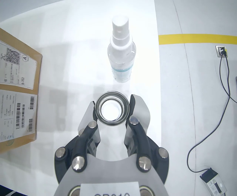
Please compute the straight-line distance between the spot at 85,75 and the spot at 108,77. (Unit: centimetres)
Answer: approx 5.8 cm
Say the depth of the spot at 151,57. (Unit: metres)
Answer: Maybe 0.211 m.
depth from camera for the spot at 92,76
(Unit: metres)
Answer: Estimated at 0.220 m.
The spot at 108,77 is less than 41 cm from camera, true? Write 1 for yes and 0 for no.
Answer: 1
